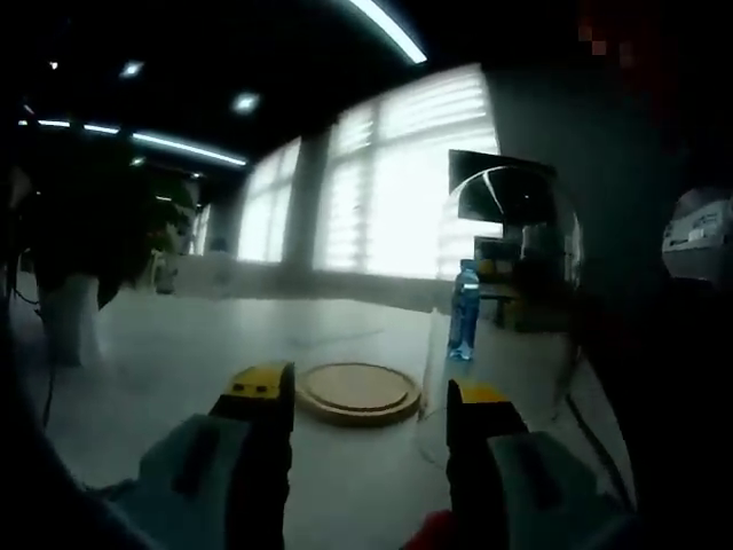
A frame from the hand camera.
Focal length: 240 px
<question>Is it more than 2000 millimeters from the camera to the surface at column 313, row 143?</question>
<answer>Yep</answer>
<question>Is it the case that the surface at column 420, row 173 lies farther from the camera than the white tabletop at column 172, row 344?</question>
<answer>Yep</answer>
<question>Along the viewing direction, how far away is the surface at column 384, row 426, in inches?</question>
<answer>8.9</answer>
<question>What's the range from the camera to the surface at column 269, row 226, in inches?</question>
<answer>125.3</answer>
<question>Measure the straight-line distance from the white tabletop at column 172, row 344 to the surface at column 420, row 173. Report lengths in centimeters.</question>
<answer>183.0</answer>
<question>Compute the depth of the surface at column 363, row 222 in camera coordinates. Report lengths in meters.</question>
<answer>2.087</answer>
